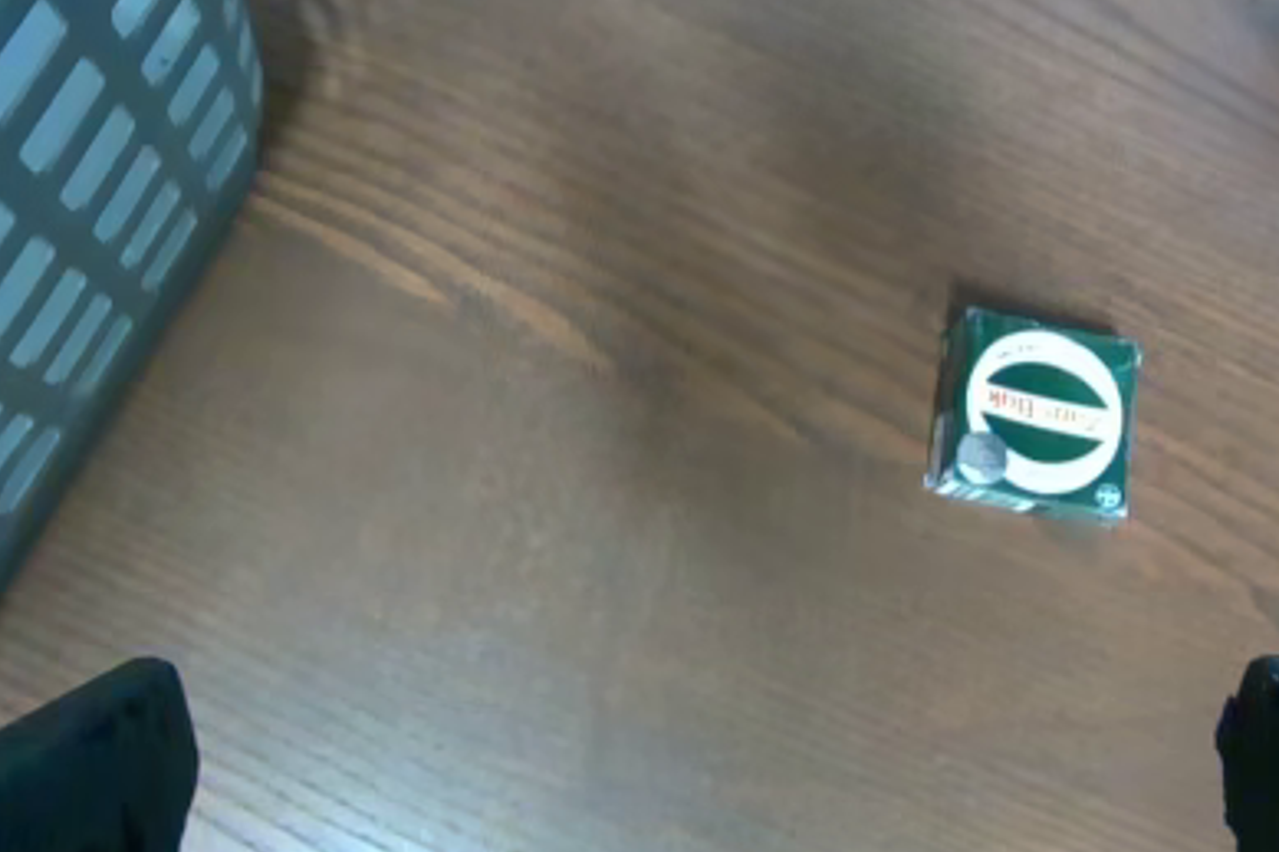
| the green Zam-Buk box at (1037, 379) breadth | 6.5cm |
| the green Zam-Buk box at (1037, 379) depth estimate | 36.7cm |
